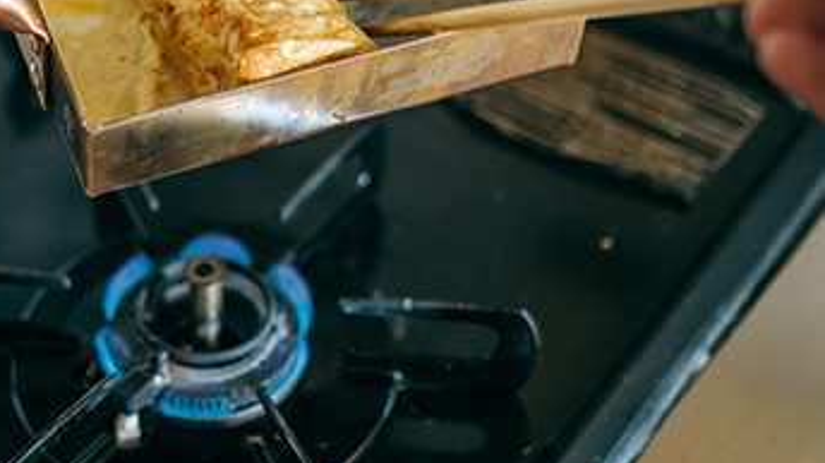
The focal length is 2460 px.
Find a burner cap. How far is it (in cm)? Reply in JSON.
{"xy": [209, 329], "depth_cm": 83.6}
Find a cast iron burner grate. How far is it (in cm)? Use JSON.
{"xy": [217, 368], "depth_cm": 82.3}
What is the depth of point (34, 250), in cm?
89.3
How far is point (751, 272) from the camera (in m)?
0.867
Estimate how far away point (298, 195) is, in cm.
90.9
